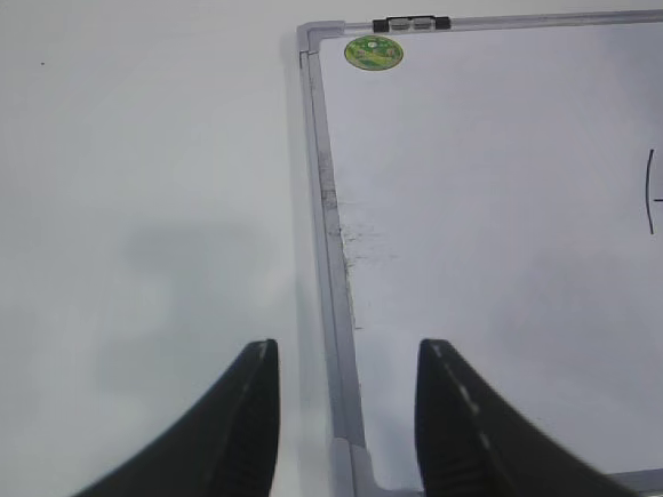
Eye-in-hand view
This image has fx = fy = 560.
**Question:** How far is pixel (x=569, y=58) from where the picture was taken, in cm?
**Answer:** 51.1 cm

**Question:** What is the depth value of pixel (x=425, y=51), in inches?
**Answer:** 20.4 in

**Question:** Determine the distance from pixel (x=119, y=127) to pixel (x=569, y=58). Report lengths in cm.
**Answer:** 40.0 cm

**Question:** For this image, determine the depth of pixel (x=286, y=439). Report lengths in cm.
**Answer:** 30.5 cm

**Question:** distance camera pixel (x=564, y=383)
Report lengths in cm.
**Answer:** 32.1 cm

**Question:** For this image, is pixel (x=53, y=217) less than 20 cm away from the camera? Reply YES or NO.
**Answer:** NO

